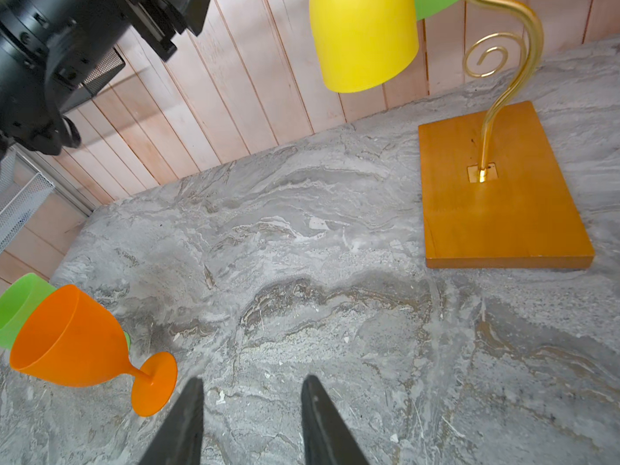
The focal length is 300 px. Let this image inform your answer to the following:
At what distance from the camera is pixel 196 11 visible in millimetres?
187

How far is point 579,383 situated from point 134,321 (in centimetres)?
51.2

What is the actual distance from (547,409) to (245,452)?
0.250 meters

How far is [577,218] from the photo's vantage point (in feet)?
1.024

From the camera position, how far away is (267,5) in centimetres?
45.0

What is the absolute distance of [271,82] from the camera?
53.1 centimetres

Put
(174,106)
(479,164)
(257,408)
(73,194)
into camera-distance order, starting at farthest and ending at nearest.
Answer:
1. (73,194)
2. (174,106)
3. (479,164)
4. (257,408)

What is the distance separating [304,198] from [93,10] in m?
0.355

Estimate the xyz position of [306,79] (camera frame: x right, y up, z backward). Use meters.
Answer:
(-0.010, 0.257, -0.528)

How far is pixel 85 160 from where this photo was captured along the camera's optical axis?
2.202 feet

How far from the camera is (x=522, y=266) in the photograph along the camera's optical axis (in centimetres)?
31.5

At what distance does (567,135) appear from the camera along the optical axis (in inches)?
15.53

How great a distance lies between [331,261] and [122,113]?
0.555 metres

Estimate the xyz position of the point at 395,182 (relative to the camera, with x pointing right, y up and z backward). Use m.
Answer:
(0.111, 0.066, -0.436)

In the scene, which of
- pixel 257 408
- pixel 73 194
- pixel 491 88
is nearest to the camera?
pixel 257 408

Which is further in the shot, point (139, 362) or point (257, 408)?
point (139, 362)

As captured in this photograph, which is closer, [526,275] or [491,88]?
[526,275]

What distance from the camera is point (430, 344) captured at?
302mm

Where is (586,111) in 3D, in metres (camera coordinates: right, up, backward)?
(0.309, 0.131, -0.406)

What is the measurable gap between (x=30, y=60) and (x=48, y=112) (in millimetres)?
31

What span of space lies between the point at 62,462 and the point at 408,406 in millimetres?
429

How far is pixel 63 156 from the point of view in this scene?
2.175 ft

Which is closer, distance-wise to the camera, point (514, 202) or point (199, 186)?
point (514, 202)
